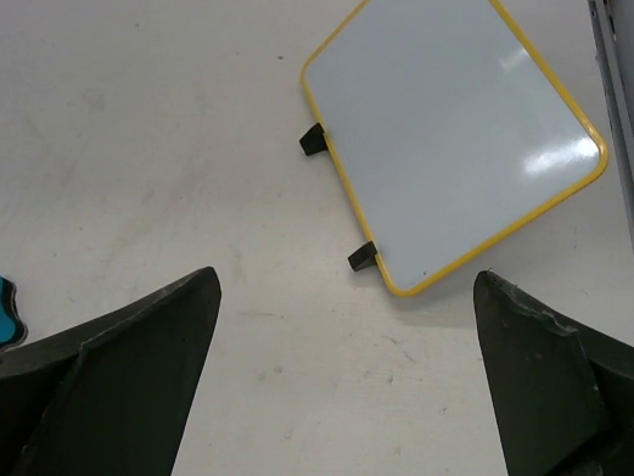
[request] If an object at the centre and the yellow strip were listed from left to right, would the yellow strip be listed before or after the centre object?
[reply] After.
[request] After mirroring the image top-to-bottom, is the whiteboard at 455,134 on the left or right side?
[reply] Right.
